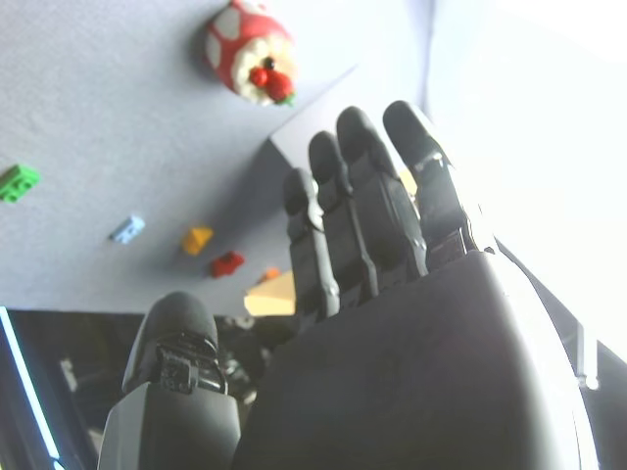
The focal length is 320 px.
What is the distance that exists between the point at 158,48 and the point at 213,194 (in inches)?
7.37

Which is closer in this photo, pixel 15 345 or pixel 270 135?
pixel 270 135

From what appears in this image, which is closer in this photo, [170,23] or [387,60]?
[170,23]

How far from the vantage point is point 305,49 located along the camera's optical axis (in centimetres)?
32.5

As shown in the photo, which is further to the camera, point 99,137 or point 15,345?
point 15,345

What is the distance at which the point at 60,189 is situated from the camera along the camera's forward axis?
284mm

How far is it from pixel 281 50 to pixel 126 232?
10.13 inches

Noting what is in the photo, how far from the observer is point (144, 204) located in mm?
356

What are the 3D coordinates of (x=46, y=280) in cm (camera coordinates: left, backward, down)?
(32.4, -35.6, 3.4)

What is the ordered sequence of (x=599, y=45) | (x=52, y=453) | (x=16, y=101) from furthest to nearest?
(x=52, y=453)
(x=599, y=45)
(x=16, y=101)

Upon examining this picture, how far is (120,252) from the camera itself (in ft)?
1.28

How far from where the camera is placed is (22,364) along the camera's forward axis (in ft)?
1.74

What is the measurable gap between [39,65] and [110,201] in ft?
0.47

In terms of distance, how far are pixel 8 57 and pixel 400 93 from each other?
439 millimetres

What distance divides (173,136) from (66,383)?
552 millimetres

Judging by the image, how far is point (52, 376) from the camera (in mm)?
561

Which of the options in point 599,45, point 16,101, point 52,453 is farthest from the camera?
point 52,453

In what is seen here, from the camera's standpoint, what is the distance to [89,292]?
0.41 metres

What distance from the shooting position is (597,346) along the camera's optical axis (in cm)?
55.0

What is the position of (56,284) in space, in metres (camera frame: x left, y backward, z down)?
(0.323, -0.369, 0.040)

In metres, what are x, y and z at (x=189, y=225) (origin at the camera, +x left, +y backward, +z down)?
(0.195, -0.432, -0.033)

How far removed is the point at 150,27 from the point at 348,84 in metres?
0.22

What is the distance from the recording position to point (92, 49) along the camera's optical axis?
0.22m
